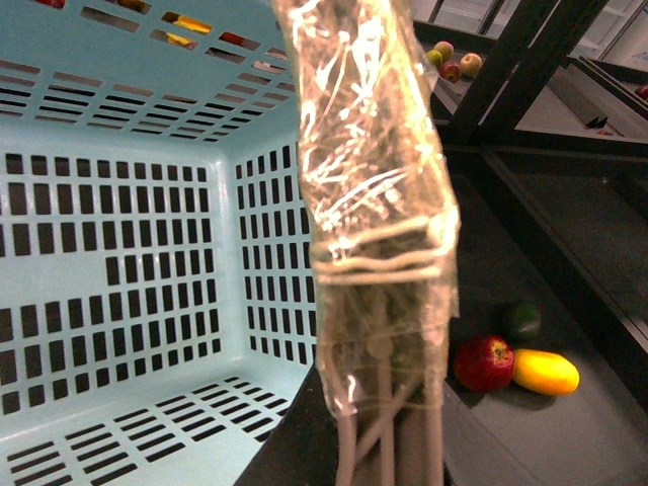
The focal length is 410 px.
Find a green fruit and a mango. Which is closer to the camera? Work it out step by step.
Green fruit: at (523, 320), depth ≈ 66.3 cm
Mango: at (546, 372), depth ≈ 59.6 cm
Comparison: 59.6 < 66.3
Closer to the camera: mango
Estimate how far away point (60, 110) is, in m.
0.254
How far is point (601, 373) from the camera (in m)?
0.704
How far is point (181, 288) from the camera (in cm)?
34.1
